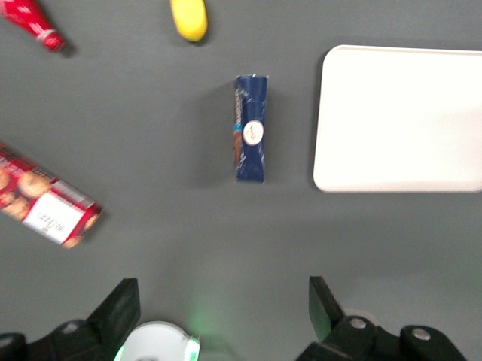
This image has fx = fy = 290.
sideways move needed to align with the red Coca-Cola bottle @ (49, 37) in centimeters? Answer in JSON. Positive means left. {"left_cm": 24.8}
vertical gripper-frame offset to the red Coca-Cola bottle @ (49, 37) in centimeters? Answer in JSON. Positive means up. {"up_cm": 21.0}
Estimate how much forward motion is left before the fingertips come level with the red Coca-Cola bottle @ (49, 37). (in centimeters) Answer in JSON. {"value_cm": 26.9}
